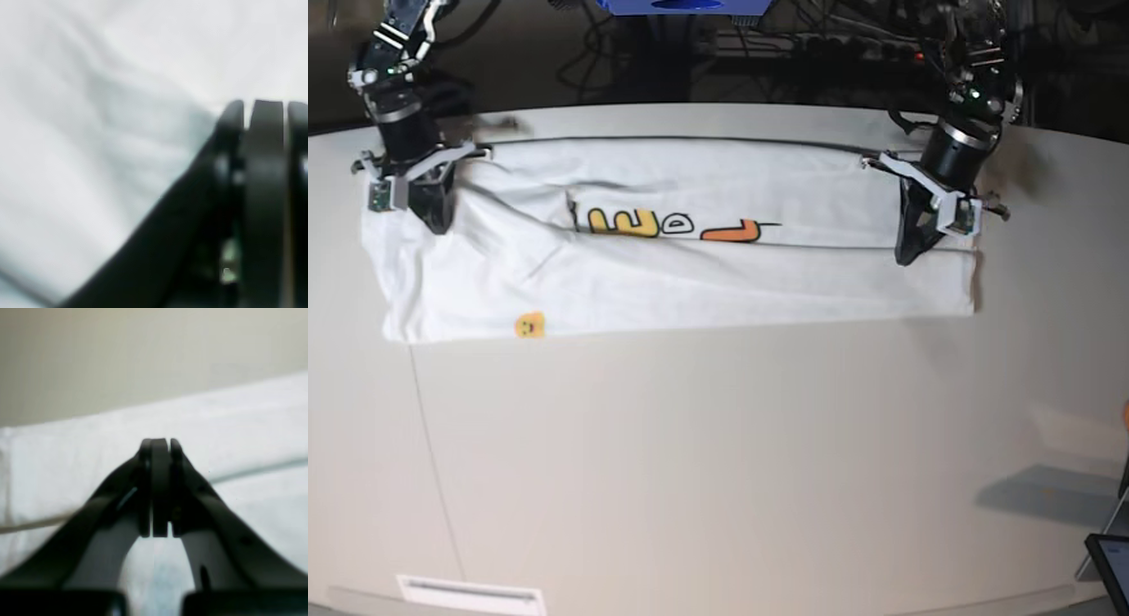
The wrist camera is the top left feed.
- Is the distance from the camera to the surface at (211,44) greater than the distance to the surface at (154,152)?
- yes
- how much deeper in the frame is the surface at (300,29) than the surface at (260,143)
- 6.1 cm
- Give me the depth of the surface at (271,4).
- 16.5 cm
